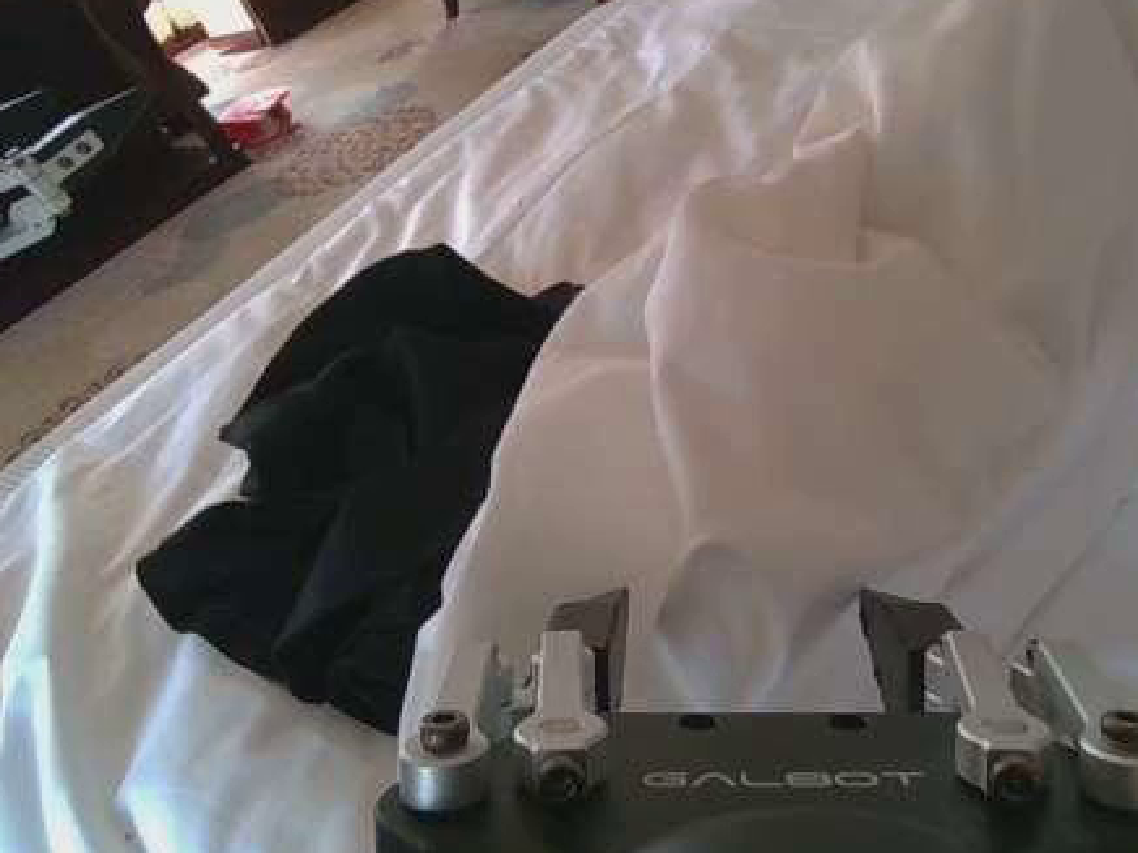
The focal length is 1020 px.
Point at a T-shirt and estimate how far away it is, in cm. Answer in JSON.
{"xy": [358, 463], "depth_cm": 54.9}
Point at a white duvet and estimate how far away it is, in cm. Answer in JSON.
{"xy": [789, 358], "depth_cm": 23.8}
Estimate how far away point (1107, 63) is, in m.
0.30
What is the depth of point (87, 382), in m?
2.50
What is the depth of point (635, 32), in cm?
119.8
